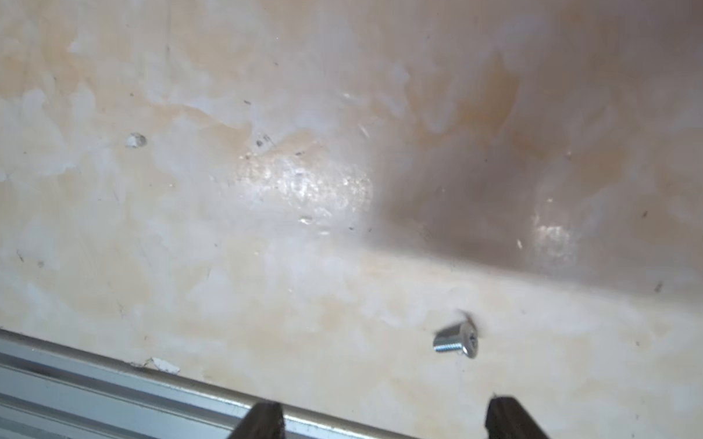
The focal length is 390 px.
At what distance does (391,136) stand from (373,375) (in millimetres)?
95

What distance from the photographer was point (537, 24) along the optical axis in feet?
0.340

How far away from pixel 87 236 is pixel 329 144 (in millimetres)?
117

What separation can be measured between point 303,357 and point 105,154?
0.109 m

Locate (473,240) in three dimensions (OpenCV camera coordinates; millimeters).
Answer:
(43, 7, 132)

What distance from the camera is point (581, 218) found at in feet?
0.394

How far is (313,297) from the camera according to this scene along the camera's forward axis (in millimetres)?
157

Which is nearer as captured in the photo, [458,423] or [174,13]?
[174,13]

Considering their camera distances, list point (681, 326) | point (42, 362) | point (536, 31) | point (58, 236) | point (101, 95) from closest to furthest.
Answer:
point (536, 31), point (681, 326), point (101, 95), point (58, 236), point (42, 362)

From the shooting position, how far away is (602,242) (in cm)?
12.1

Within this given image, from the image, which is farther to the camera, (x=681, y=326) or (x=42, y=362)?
(x=42, y=362)

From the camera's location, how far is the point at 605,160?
0.368 ft

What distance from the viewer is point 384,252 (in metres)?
0.142

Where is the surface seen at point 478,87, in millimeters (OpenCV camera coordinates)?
(38, -37, 114)

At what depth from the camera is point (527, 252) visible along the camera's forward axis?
0.423ft

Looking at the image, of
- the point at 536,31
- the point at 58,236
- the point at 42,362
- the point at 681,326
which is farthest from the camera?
the point at 42,362

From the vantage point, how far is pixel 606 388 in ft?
0.461

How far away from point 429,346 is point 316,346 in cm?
4.7

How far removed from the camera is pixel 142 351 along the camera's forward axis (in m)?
0.194

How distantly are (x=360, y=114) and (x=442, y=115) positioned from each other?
0.026 metres

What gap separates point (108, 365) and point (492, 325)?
184 mm

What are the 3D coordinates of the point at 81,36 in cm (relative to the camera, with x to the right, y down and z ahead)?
(-9.2, -5.9, 14.0)

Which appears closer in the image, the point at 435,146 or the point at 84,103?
the point at 435,146
